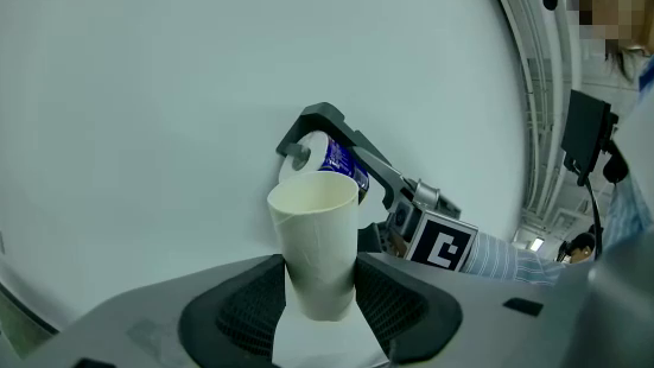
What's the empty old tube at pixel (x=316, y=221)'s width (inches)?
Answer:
1.7 inches
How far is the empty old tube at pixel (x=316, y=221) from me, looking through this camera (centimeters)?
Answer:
8.5 centimeters
